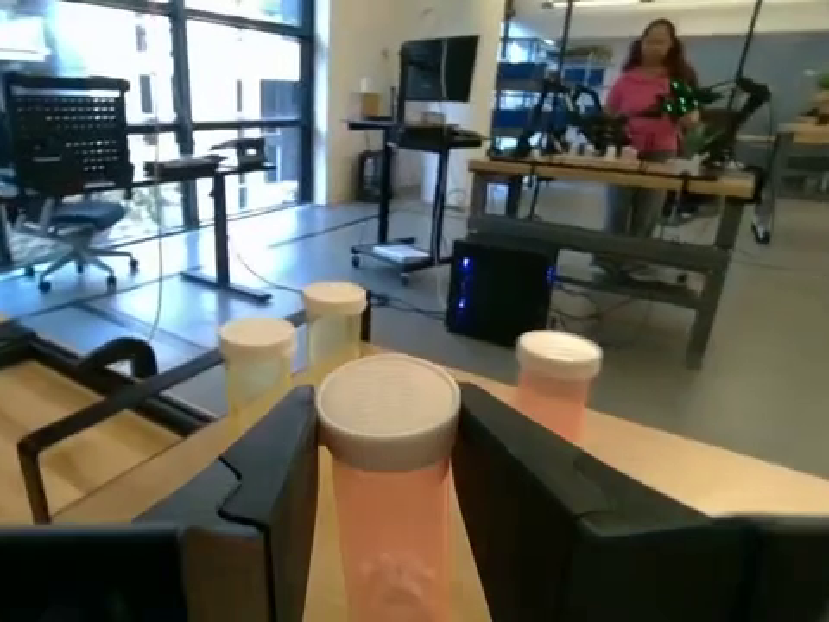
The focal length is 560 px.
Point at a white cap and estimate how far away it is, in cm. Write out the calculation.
Pixel: (387, 398)
Endpoints: (388, 355), (388, 470)
Apparent size = 470 - 355 = 115 px
Physical size ≈ 2.2 cm
Depth = focal length · physical size / apparent size = 560 · 2.2 / 115 = 10.7 cm
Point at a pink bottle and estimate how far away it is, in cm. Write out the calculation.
Pixel: (556, 355)
Endpoints: (521, 374), (587, 392)
Apparent size = √((587 - 521)² + (392 - 374)²) = 68 px
Physical size ≈ 2.2 cm
Depth = focal length · physical size / apparent size = 560 · 2.2 / 68 = 18.1 cm
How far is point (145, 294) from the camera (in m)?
3.244
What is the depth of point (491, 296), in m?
2.695
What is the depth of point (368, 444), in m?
0.094
